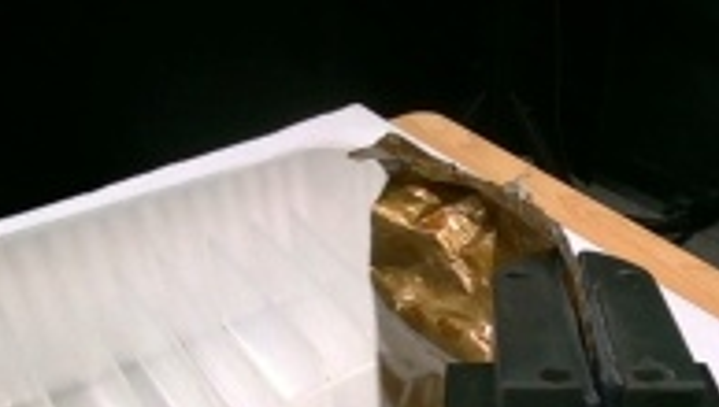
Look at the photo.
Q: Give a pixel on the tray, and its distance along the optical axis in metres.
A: (138, 357), 0.462m
